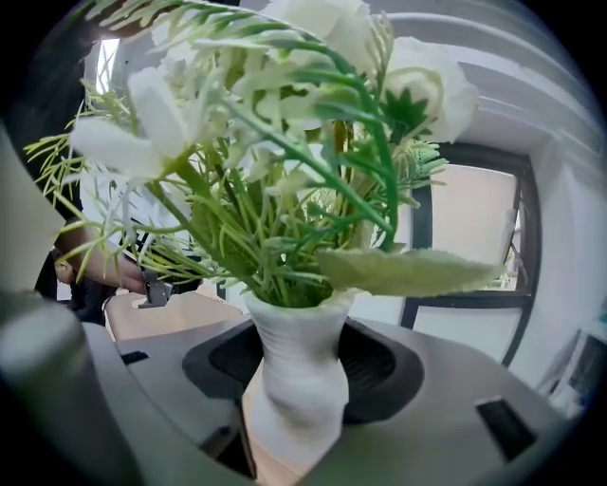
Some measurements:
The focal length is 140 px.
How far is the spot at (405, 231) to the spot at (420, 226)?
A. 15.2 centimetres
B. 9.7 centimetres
B.
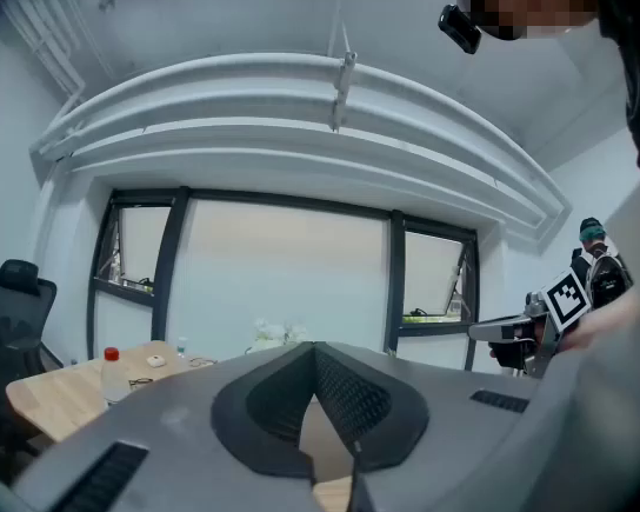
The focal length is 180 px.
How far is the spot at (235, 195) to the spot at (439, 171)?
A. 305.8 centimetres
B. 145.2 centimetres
B.
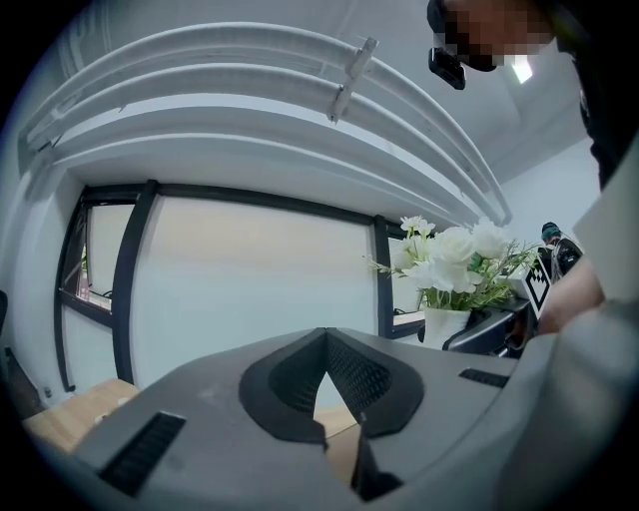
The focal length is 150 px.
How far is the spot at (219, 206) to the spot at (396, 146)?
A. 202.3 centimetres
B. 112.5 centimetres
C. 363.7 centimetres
B.
